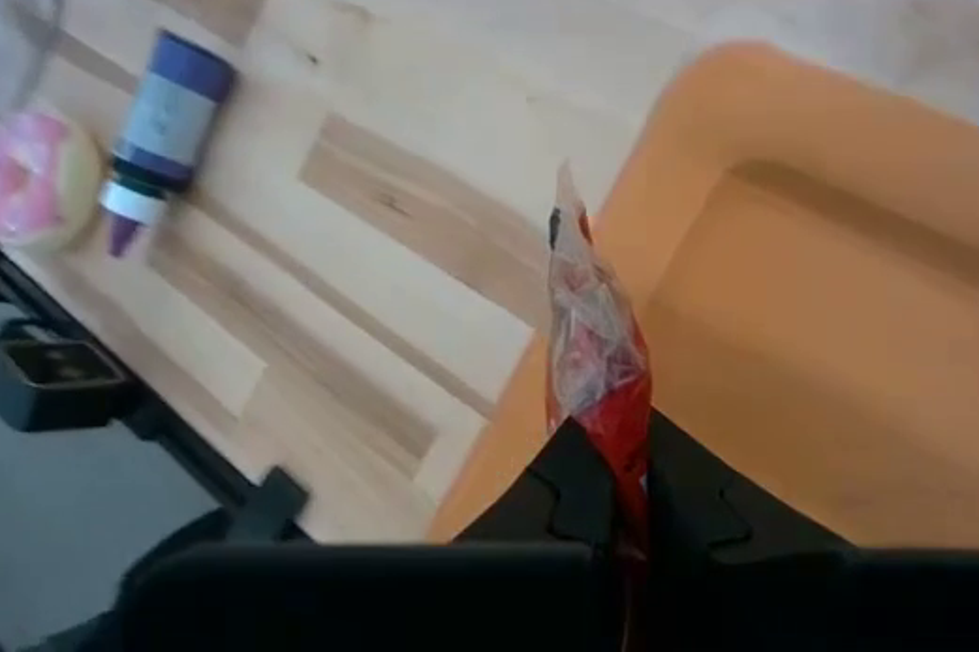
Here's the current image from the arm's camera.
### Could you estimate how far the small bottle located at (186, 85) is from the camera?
Approximately 304 mm.

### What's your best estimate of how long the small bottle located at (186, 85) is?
Looks like 119 mm.

